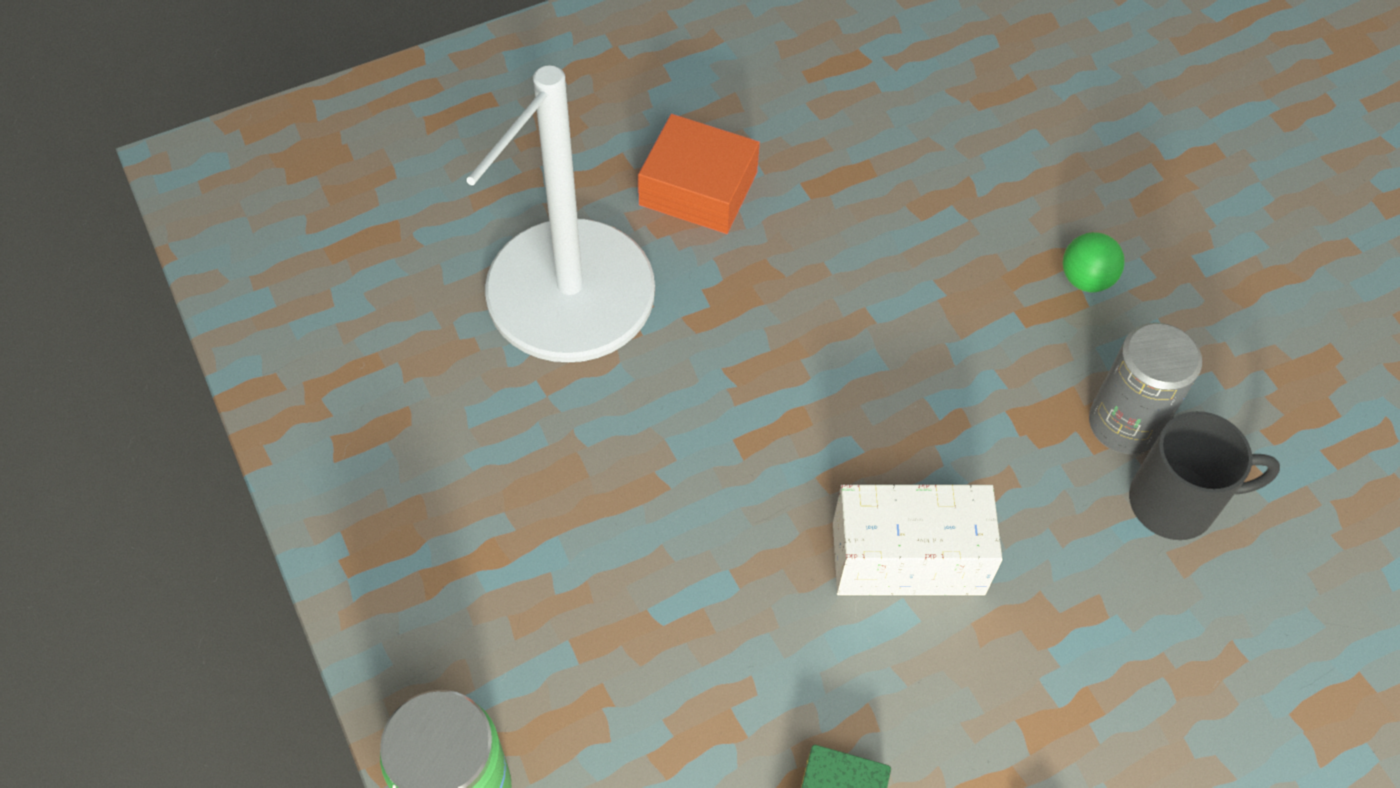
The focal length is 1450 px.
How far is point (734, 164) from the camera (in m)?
1.40
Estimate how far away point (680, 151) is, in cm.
140.4
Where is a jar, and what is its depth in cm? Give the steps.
Position in the image: (442, 745)
Edges: (381, 738), (498, 738)
Size in pixels = 498 - 381 = 117 px
Real size ≈ 8.3 cm
Distance = focal length · real size / size in pixels = 1450 · 8.3 / 117 = 102.9 cm
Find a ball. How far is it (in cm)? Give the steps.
Position in the image: (1093, 262)
Edges: (1063, 262), (1124, 262)
Size in pixels = 1124 - 1063 = 61 px
Real size ≈ 5.5 cm
Distance = focal length · real size / size in pixels = 1450 · 5.5 / 61 = 130.7 cm
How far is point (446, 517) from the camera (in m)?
1.25
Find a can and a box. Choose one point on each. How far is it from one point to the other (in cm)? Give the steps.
Can: at (1144, 387), depth ≈ 120.3 cm
Box: at (916, 539), depth ≈ 116.9 cm
Gap in the image plane ≈ 23.0 cm
Depth gap = 120.3 - 116.9 = 3.4 cm
Straight-line distance = √(gap in the image plane² + depth gap²) = √(23.0² + 3.4²) = 23.2 cm
